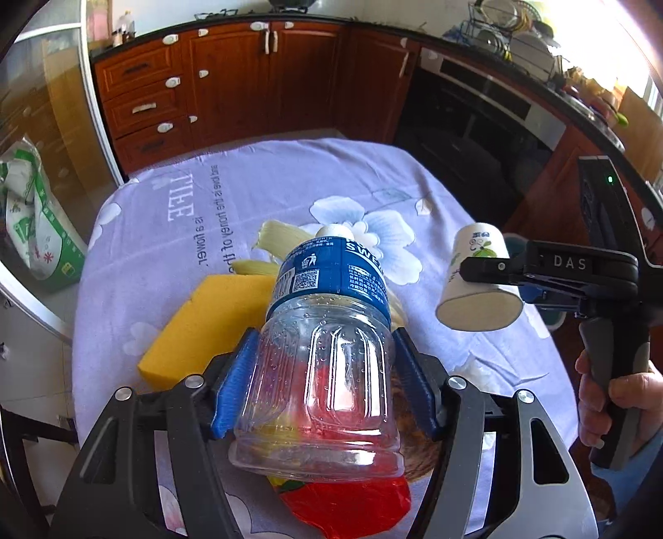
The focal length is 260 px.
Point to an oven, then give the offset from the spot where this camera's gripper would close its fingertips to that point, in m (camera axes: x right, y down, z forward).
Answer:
(477, 108), offset (0.473, -0.532, 0.435)

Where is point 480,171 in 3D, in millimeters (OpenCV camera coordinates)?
(499, -311, 657)

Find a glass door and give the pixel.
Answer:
[37, 174]

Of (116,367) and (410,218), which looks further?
(410,218)

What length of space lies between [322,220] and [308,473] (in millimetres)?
282

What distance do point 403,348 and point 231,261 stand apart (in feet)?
0.72

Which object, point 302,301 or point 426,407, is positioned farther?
point 302,301

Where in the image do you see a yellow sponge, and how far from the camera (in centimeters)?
(211, 319), 15.9 centimeters

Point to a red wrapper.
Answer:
(352, 504)

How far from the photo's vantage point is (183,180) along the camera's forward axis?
33.9 cm

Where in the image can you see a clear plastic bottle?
(327,357)

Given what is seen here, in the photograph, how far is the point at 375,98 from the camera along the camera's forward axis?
97.6 cm

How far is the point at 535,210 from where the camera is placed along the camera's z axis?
0.52m

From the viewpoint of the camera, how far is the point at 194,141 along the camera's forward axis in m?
1.07

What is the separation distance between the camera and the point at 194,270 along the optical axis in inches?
9.94

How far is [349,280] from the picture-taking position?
11.1cm

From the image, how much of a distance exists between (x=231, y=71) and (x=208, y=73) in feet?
0.36

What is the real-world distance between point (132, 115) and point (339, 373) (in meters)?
1.36

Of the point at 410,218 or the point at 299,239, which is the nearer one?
the point at 299,239

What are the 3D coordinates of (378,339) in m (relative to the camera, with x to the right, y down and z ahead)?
(0.022, 0.028, 0.098)

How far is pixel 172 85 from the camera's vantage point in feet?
2.54

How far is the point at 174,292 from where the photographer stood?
0.23 m
